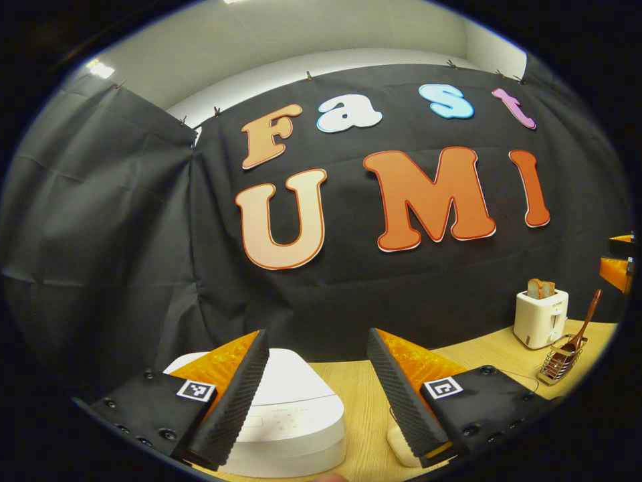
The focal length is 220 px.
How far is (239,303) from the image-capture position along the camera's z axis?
2.038 feet

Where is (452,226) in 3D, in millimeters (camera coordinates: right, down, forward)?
(329, -41, 462)

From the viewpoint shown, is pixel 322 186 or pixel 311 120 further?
pixel 311 120

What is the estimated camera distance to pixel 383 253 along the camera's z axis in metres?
0.494

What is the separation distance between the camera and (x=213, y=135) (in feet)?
2.484

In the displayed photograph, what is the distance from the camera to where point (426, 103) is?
1.667 ft

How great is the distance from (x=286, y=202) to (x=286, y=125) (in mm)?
327

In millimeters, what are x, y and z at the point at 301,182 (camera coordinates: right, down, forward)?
(-49, -173, 534)

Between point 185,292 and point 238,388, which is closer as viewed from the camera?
point 238,388

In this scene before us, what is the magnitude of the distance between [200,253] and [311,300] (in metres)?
0.446

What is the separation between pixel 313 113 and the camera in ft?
1.916

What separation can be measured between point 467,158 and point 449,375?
0.620m

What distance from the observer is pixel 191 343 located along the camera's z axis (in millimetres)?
523

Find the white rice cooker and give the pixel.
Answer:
(294,414)

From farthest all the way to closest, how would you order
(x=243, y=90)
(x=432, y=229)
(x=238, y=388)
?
(x=243, y=90), (x=432, y=229), (x=238, y=388)

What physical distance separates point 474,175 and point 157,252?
99.6 centimetres

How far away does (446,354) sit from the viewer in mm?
438

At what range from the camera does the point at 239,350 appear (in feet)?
0.357
